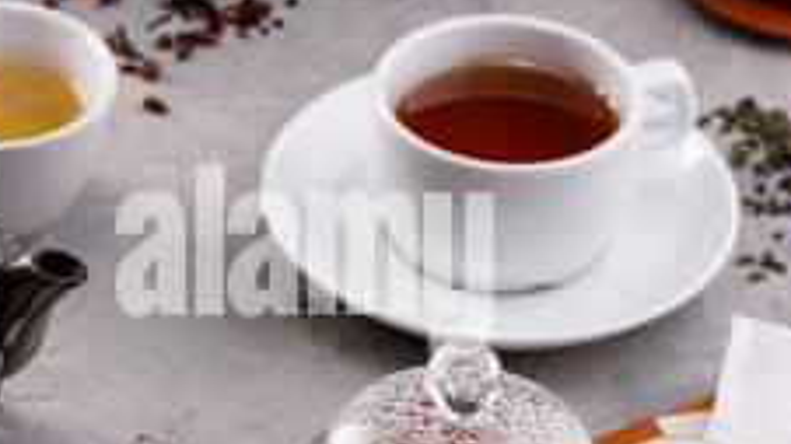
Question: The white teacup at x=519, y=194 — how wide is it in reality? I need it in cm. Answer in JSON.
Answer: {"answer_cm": 11}

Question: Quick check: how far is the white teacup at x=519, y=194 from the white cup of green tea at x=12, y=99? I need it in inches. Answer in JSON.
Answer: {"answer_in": 7}

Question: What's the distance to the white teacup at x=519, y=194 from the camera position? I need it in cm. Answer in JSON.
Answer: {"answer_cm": 118}

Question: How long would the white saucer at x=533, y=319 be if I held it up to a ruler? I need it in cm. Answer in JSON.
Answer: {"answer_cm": 15}

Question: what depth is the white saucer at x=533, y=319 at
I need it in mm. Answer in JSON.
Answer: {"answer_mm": 1201}

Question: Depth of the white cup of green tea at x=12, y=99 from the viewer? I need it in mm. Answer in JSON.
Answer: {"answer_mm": 1230}

